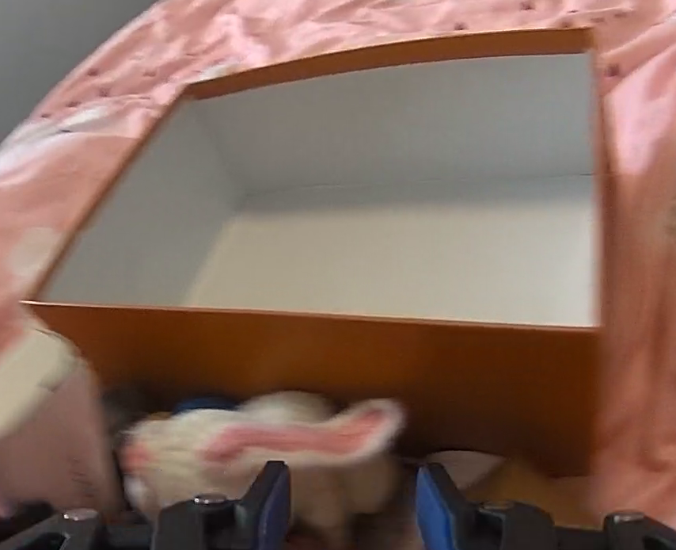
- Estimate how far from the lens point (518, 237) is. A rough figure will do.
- about 367 mm
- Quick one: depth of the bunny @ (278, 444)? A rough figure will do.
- about 201 mm
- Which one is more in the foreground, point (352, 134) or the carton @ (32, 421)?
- the carton @ (32, 421)
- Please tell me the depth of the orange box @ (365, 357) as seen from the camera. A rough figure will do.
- about 224 mm
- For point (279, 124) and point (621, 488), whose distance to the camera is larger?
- point (279, 124)
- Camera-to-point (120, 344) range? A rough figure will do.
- about 290 mm
